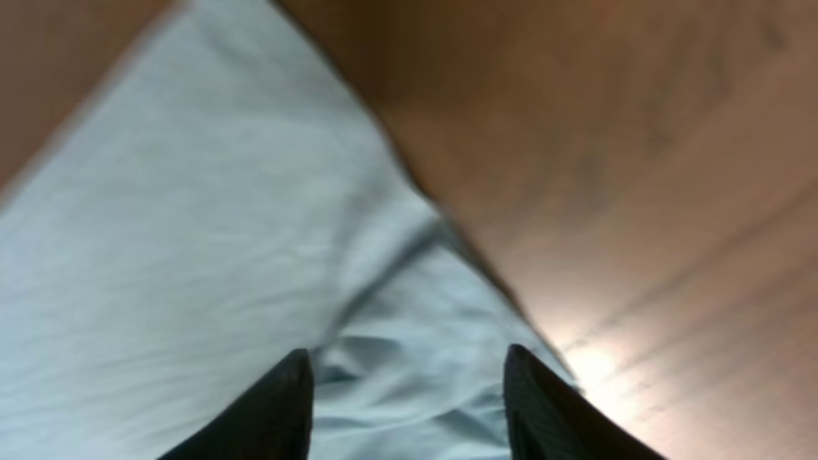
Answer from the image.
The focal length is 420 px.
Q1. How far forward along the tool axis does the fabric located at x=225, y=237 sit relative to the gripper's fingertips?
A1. 11.6 cm

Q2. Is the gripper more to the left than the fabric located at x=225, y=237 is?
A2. no

